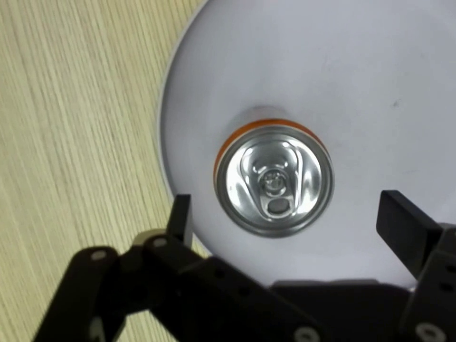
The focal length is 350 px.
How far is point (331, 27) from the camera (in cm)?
23.9
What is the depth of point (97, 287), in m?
0.091
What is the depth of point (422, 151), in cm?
25.7
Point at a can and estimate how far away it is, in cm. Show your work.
Pixel: (272, 170)
Edges: (230, 134), (315, 219)
Apparent span = √((315 - 230)² + (219 - 134)²) = 120 px
Real span ≈ 5.6 cm
Depth = focal length × real span / apparent span = 350 × 5.6 / 120 = 16.3 cm
